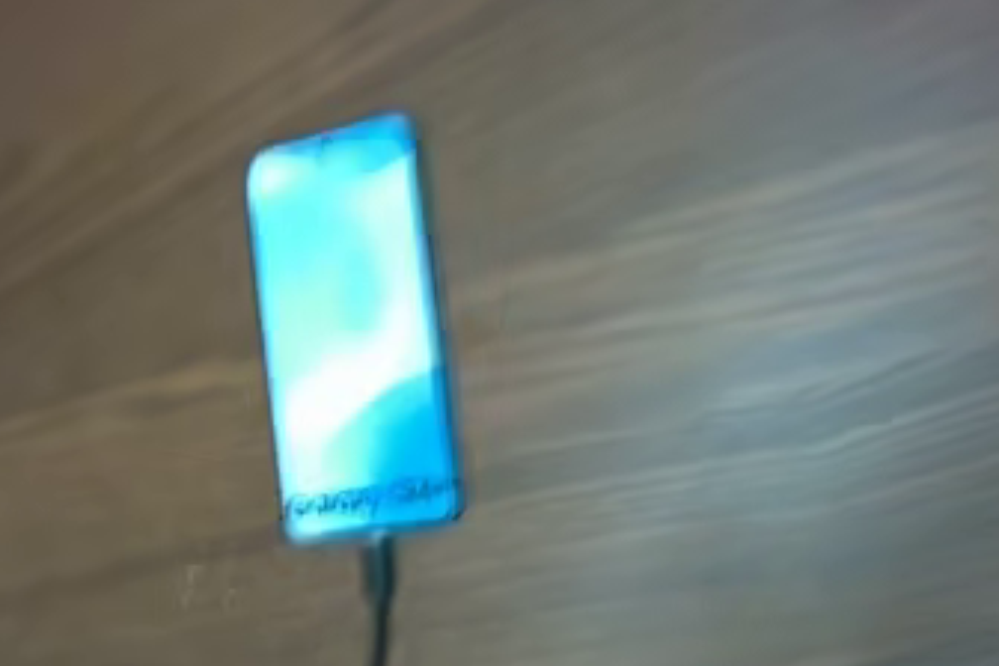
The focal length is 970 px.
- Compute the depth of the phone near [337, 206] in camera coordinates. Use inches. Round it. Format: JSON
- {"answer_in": 15}
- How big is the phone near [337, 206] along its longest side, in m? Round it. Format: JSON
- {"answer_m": 0.16}
